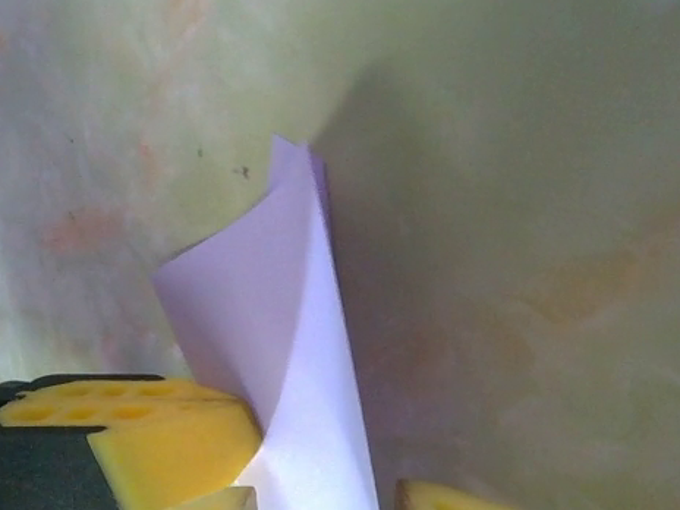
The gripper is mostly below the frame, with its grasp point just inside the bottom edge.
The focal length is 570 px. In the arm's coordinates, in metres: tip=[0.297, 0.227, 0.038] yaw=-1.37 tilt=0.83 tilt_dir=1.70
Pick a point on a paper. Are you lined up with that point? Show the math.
Paper: pixel (249, 298)
Going straight down, the gripper lands at: (424, 439)
Offset right in the image ≈ -0.049 m
Offset up in the image ≈ 0.015 m
Image right, in the arm's axes = (cos(yaw), sin(yaw)) = (cos(-1.37), sin(-1.37)) = (0.199, -0.980)
Image up, in the arm's axes = (-sin(yaw), cos(yaw)) = (0.980, 0.199)
Move = offset right × image right + offset up × image up = -0.049 × (0.199, -0.980) + 0.015 × (0.980, 0.199) = (0.005, 0.051) m
New position = tip + move = (0.297, 0.227) + (0.005, 0.051) = (0.302, 0.278) m
Distance to move = √(0.005² + 0.051²) = 0.051 m
Lined up (within 0.02 m)? 0.051 ≥ 0.02, so no
